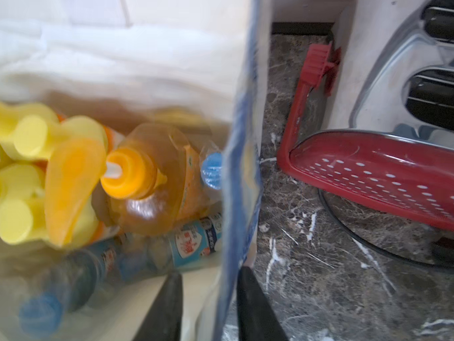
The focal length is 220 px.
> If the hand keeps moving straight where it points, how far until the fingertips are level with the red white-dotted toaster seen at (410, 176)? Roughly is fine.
9 centimetres
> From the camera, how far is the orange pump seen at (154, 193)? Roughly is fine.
18 centimetres
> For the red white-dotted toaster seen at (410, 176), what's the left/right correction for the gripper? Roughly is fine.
right 16 centimetres
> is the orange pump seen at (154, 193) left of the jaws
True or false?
true
